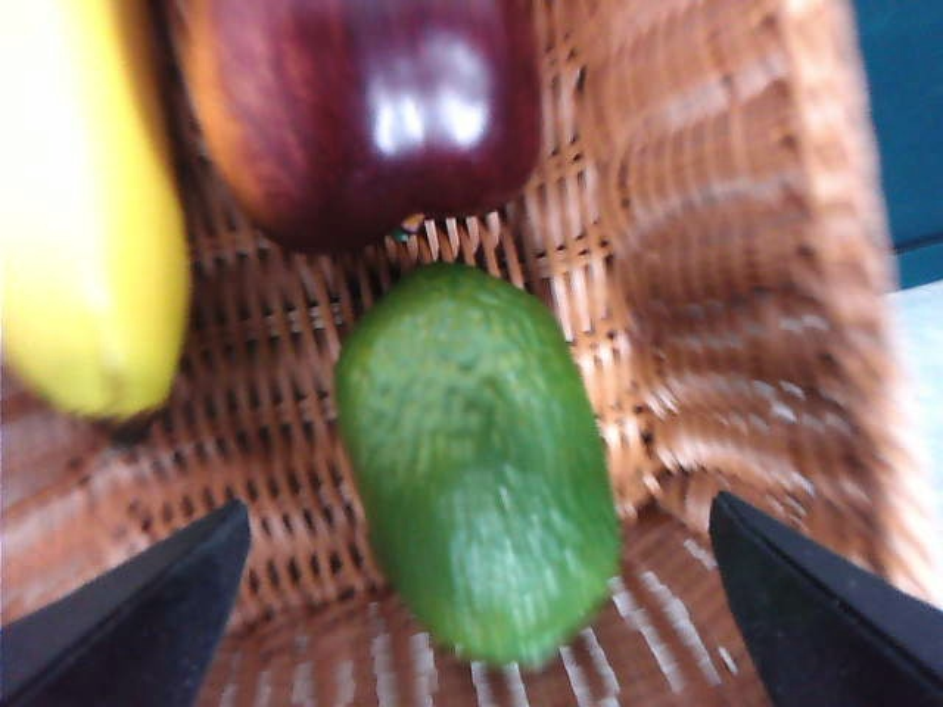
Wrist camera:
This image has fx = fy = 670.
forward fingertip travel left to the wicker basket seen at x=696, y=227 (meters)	0.041
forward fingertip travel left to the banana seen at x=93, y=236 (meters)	0.018
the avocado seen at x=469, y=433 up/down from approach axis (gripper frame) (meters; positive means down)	-0.016
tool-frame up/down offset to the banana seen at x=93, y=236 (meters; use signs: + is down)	-0.048
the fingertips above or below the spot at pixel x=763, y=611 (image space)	above
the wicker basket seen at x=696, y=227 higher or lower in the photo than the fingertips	higher
